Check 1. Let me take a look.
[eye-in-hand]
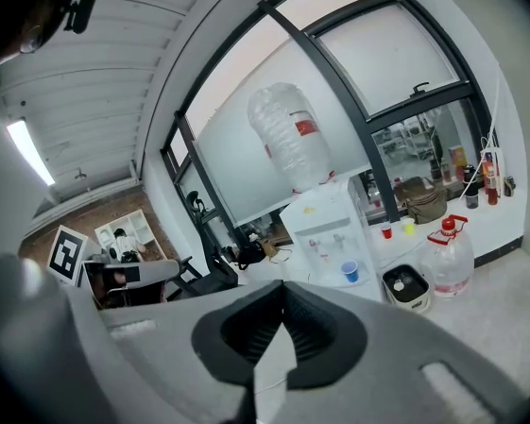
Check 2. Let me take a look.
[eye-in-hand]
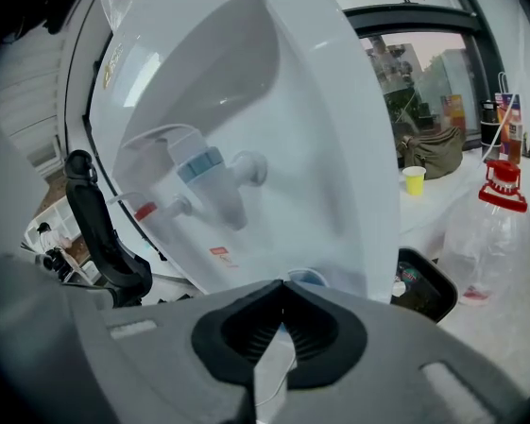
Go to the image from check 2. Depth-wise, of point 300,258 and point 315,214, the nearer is point 315,214.
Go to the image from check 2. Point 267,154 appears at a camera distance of 0.1 m.
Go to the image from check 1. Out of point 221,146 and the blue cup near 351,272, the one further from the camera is point 221,146.
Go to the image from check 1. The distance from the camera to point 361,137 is 0.7 m.
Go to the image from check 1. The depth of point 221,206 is 1.8 m.
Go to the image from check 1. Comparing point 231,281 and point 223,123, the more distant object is point 223,123.
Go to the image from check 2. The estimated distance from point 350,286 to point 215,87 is 0.2 m.
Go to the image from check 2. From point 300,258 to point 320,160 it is 0.1 m.
